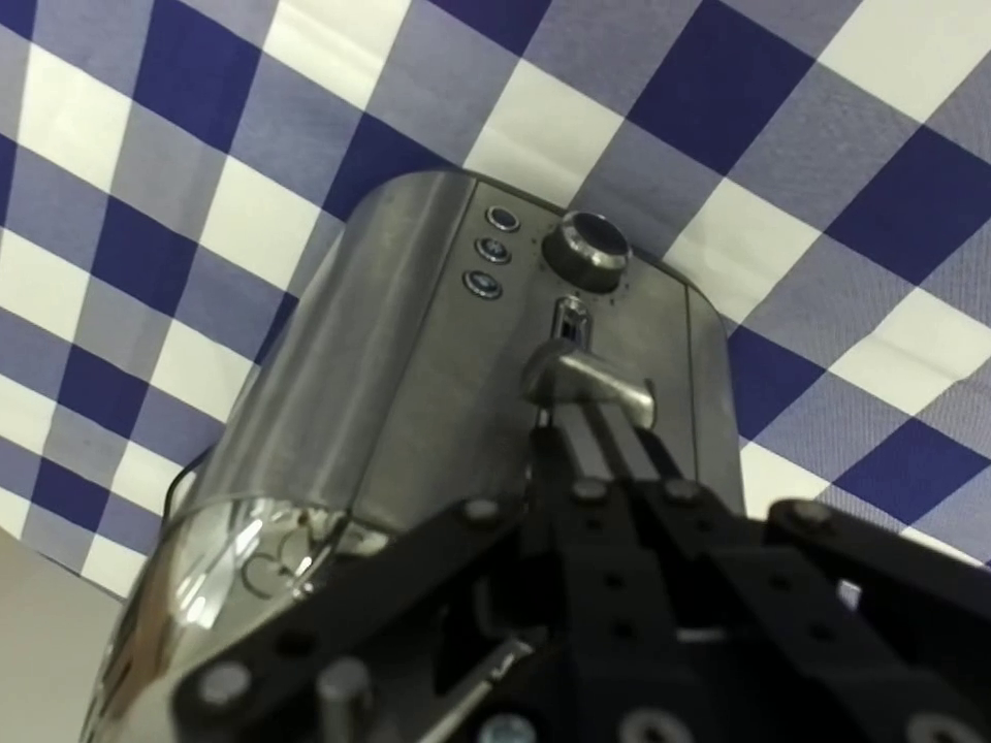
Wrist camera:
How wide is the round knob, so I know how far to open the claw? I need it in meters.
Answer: My estimate is 0.025 m.
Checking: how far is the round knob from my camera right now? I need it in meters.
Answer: 0.232 m, roughly.
